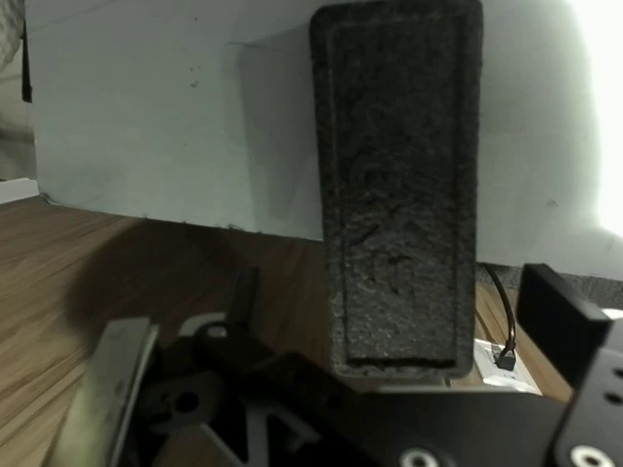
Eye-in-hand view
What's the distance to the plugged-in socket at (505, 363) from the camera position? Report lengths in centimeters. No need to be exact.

It's about 70 cm away.

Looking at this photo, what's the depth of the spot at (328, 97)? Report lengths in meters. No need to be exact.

Depth: 0.14 m.

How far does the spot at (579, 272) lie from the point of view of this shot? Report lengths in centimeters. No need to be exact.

The spot at (579, 272) sits about 17 cm away.

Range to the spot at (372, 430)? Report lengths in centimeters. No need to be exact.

Roughly 8 cm.

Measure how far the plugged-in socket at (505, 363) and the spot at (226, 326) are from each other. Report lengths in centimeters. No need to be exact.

~68 cm

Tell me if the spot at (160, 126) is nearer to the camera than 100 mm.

no

